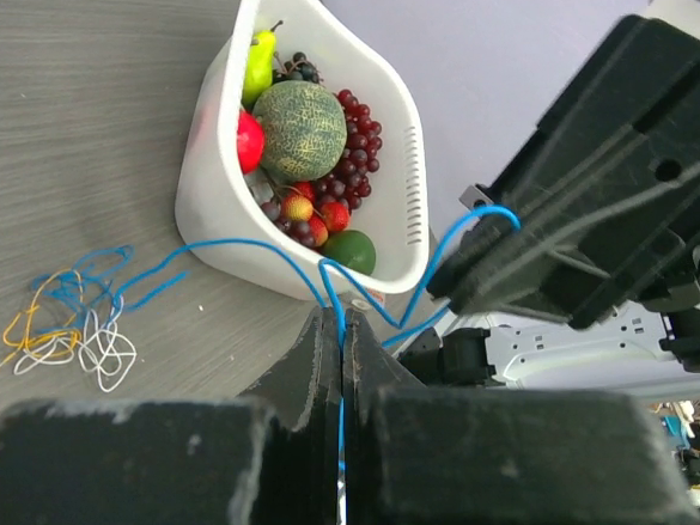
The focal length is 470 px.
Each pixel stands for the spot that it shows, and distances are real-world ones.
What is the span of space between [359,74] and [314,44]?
7.4 centimetres

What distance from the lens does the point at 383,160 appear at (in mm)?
652

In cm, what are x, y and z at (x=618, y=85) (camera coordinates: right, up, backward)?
(9.0, 5.9, -15.5)

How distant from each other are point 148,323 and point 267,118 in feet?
0.842

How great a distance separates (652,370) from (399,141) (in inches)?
22.69

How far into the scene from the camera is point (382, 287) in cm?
48.1

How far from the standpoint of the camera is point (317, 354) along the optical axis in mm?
99

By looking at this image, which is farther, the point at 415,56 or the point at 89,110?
the point at 415,56

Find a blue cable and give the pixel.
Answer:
(326, 281)

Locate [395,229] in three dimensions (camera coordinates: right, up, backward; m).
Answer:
(0.057, 0.042, -0.587)

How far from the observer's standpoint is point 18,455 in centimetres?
3.1

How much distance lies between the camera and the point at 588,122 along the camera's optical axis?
0.502 feet

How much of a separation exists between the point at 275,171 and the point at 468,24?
1.500 ft

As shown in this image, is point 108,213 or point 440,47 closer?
point 108,213

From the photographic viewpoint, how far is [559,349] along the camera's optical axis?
54.1cm

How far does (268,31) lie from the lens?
56.4 centimetres

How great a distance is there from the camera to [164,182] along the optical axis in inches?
19.68

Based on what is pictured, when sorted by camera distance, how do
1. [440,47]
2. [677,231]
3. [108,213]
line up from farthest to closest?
[440,47] → [108,213] → [677,231]
